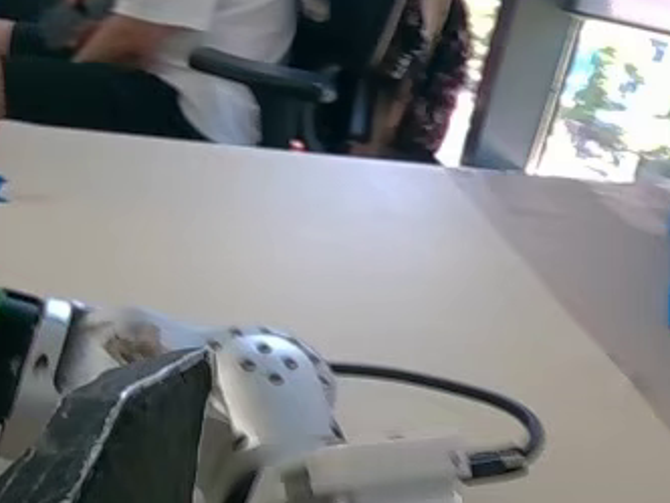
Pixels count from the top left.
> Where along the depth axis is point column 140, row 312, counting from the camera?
Roughly 0.306 metres
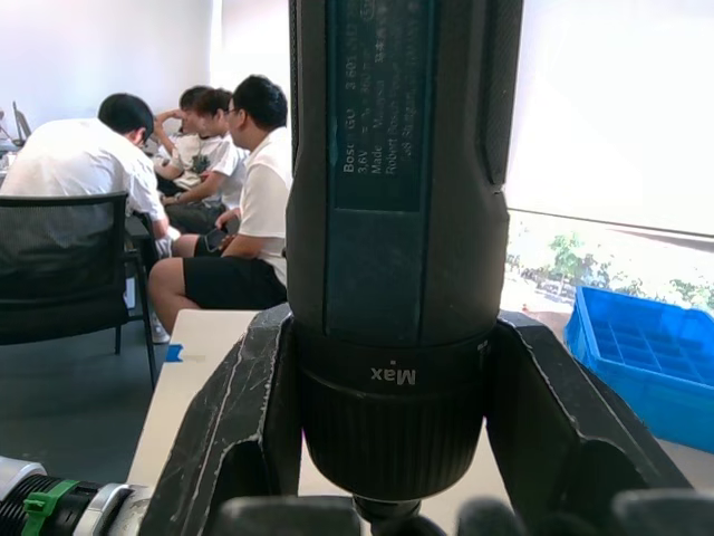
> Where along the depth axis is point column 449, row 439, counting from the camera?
Roughly 0.080 metres
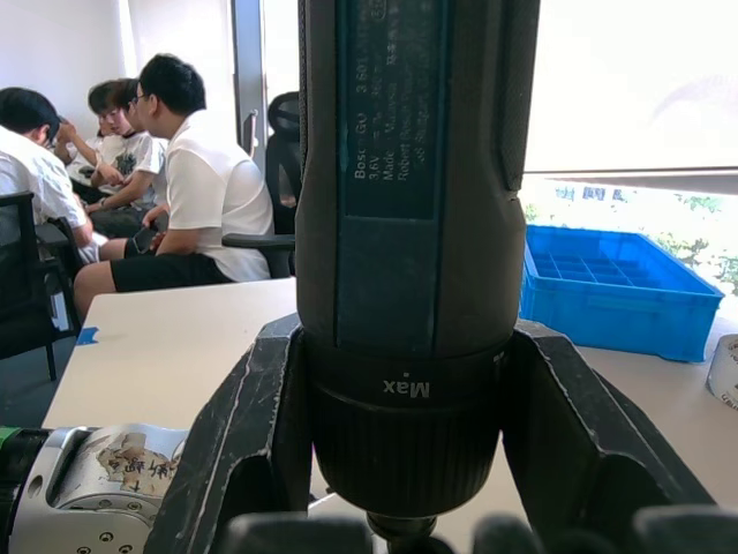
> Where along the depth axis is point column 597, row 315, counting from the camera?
Roughly 0.503 metres
